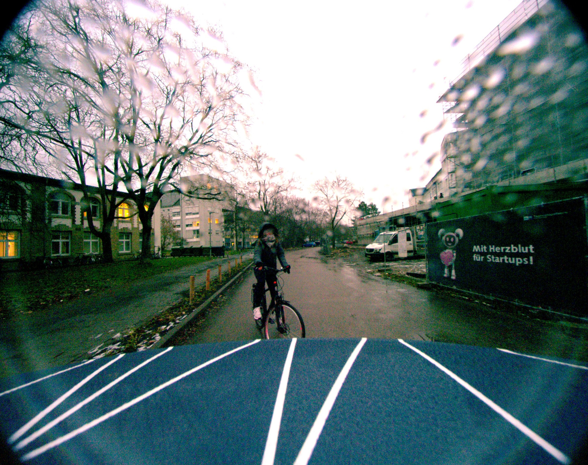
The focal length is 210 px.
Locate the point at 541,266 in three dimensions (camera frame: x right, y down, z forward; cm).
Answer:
(419, 54, 351)

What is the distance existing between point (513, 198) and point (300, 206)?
35148 mm

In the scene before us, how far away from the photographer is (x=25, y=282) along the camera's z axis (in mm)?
9505

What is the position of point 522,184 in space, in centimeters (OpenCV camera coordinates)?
(1770, -387, 1606)

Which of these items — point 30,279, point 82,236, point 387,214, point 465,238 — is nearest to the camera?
point 465,238

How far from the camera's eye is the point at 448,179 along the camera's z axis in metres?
40.0

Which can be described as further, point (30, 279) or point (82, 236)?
point (82, 236)

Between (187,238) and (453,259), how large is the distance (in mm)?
59057

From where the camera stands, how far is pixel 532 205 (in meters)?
5.26

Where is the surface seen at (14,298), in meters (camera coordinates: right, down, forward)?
(-8.86, 1.99, 6.51)

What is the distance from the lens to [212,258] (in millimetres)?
21283

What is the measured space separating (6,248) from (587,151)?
44.0m

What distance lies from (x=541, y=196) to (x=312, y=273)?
8552mm

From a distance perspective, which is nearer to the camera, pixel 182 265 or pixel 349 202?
pixel 182 265

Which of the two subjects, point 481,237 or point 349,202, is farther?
point 349,202

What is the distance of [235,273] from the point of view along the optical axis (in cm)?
1041

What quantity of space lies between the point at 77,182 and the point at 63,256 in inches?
299

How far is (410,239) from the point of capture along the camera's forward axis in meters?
7.49

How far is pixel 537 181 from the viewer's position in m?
15.2

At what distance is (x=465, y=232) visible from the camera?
4982 mm

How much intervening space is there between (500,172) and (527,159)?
213cm

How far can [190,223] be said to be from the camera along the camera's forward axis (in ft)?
179

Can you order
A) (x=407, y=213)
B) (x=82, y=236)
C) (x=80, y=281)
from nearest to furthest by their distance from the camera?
(x=80, y=281) → (x=82, y=236) → (x=407, y=213)
